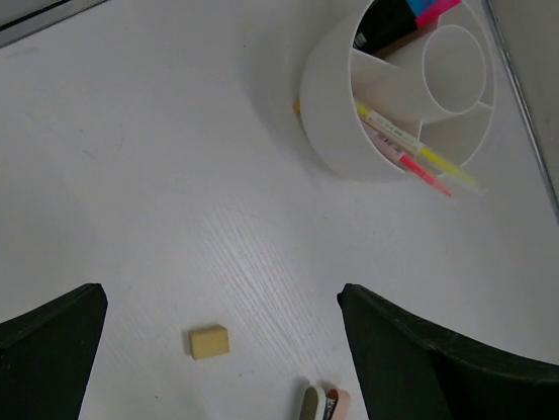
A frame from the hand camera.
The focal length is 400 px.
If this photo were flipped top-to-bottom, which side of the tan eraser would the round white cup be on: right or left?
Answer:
right
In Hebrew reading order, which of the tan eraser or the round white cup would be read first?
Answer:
the round white cup
